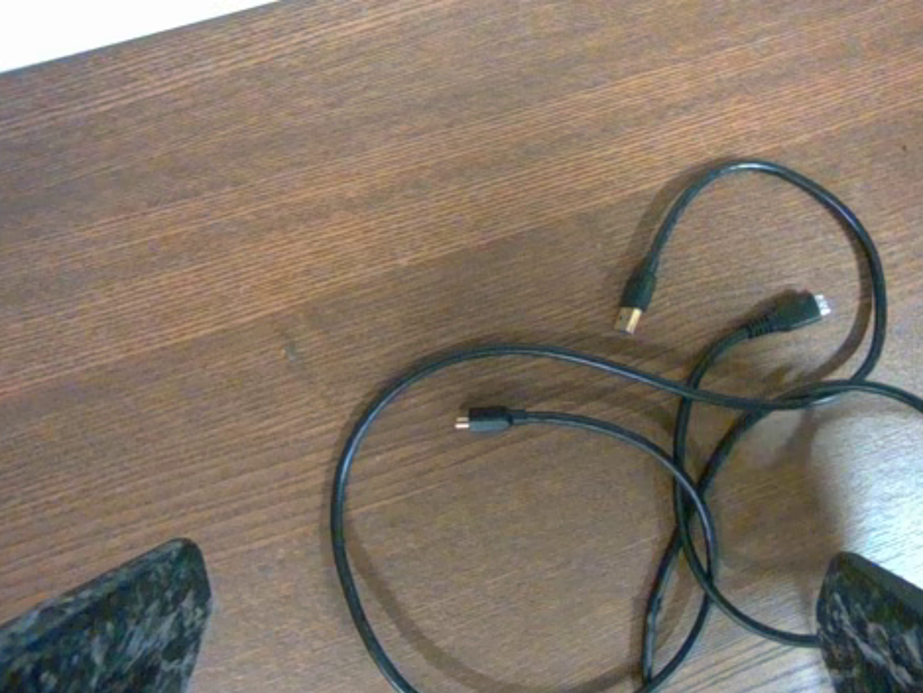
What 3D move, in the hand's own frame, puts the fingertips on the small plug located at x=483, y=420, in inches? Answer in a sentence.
Using the gripper's own axes, the move from the fingertips to the small plug located at x=483, y=420 is 0.8 inches left, 3.7 inches down and 7.7 inches forward.

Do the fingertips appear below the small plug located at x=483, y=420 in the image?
Yes.

